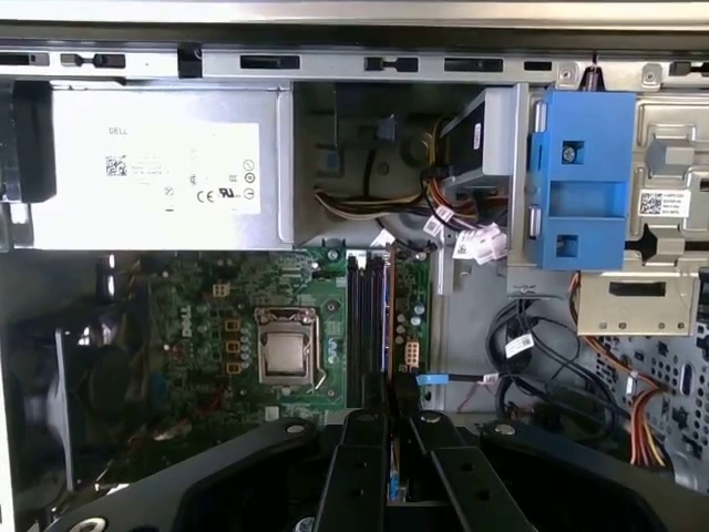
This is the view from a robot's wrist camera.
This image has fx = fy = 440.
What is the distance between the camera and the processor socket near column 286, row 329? 36cm from the camera.
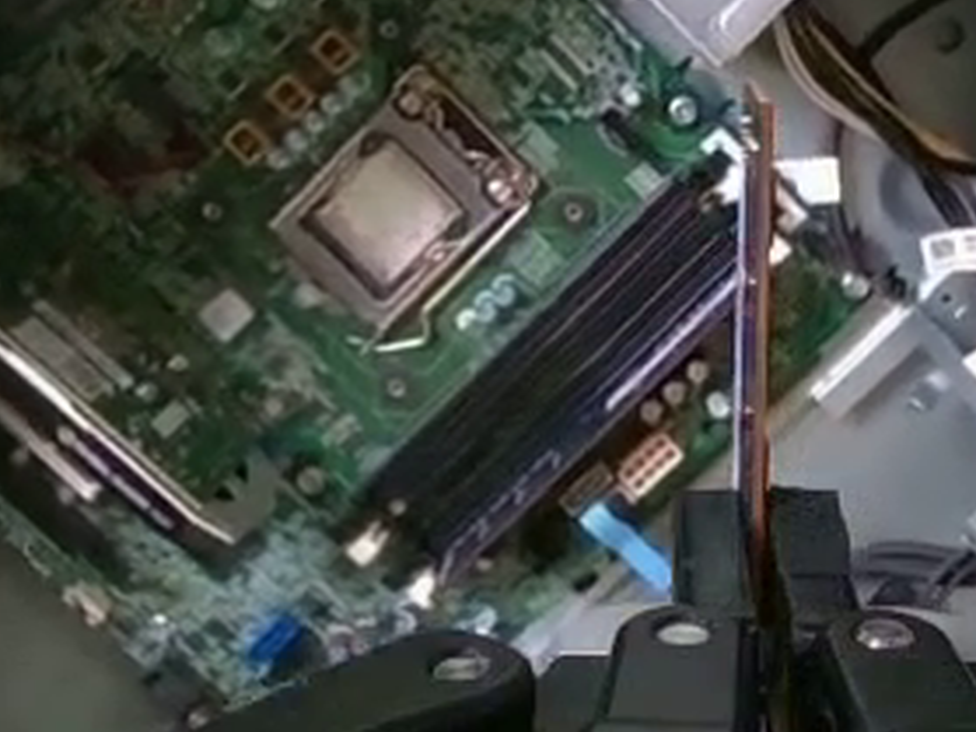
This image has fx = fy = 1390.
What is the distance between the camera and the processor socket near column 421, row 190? 40cm from the camera.
